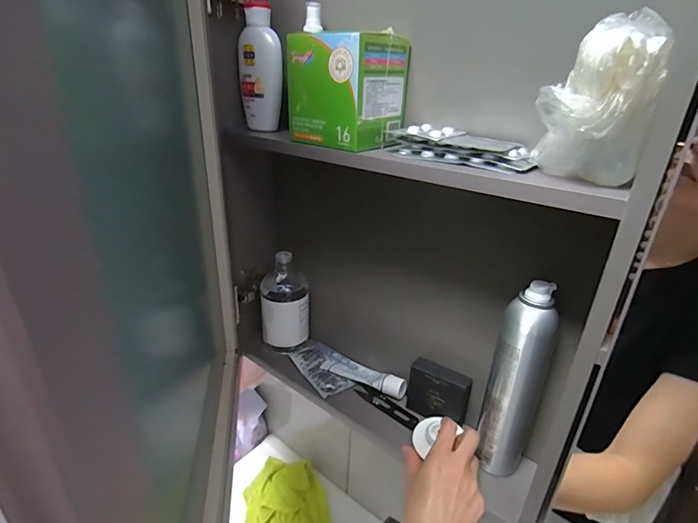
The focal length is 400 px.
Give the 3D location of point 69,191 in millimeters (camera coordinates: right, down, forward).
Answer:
(-346, -87, 495)

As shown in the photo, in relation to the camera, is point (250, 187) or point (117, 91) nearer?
point (117, 91)

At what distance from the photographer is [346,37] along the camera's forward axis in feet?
1.198

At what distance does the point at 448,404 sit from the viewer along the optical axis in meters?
0.513

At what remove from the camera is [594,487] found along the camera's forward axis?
1.625ft

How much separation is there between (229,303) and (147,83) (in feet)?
1.002

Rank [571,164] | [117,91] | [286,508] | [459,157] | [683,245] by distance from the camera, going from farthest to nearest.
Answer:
1. [286,508]
2. [683,245]
3. [117,91]
4. [459,157]
5. [571,164]

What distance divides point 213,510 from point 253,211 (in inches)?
15.63

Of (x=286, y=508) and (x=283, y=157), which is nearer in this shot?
(x=283, y=157)

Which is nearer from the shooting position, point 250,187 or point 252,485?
point 250,187

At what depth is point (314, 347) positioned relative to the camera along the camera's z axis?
67.7cm

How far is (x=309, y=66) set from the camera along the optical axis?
0.402 metres

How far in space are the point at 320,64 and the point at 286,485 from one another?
734mm

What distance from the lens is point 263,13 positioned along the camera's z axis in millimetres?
471

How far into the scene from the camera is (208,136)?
0.468 meters

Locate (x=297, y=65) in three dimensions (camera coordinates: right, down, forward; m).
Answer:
(-0.053, -0.202, 0.411)

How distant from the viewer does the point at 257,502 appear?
74.1cm

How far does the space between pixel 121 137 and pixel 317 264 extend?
33.3 cm

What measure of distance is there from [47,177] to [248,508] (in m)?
0.654

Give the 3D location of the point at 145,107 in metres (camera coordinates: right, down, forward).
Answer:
(-0.266, -0.202, 0.525)

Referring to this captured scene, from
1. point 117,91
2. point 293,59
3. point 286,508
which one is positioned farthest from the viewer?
point 286,508

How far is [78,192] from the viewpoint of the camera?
19.89 inches
